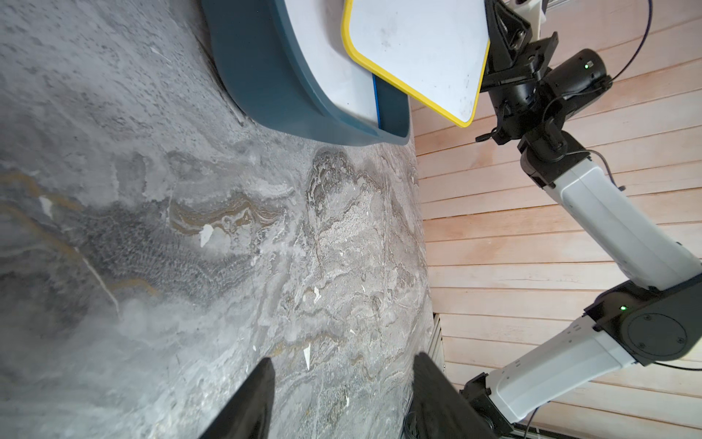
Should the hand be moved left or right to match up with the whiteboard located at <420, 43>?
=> Right.
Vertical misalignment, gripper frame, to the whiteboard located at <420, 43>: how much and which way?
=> 12.4cm up.
